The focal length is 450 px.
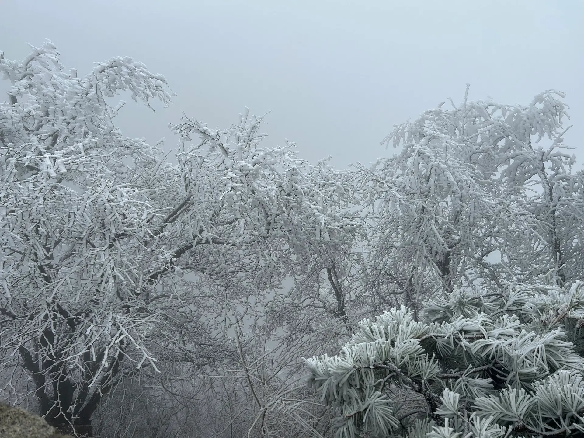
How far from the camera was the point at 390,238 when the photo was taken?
605 centimetres

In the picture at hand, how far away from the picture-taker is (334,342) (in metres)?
4.10

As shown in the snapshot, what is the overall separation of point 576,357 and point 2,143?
8216 mm

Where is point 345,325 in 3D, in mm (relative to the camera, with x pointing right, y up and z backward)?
(394, -780, -3273)

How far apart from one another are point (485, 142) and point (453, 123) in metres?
0.62

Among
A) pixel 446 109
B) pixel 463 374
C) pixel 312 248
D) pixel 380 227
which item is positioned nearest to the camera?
pixel 463 374

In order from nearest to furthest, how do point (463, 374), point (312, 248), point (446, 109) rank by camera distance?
point (463, 374)
point (312, 248)
point (446, 109)

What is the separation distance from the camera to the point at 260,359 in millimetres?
2936

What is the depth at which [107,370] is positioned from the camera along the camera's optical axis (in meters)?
6.54

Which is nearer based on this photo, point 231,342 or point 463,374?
point 463,374

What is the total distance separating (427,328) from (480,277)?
5390 millimetres

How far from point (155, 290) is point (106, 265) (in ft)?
8.08

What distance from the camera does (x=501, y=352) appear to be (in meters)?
1.83

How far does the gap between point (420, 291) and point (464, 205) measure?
1.44m

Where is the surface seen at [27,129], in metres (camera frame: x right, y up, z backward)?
(-3.87, 1.31, -6.53)

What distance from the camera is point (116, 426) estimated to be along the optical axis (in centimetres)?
759

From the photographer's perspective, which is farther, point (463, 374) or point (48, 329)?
point (48, 329)

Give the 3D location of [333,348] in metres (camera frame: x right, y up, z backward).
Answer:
(0.37, -1.16, -3.97)

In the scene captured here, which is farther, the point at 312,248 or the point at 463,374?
the point at 312,248

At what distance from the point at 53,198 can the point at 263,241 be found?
235 centimetres

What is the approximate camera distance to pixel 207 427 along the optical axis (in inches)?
307

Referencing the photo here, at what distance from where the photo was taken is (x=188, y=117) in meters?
5.34

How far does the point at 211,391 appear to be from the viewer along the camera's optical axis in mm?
8844
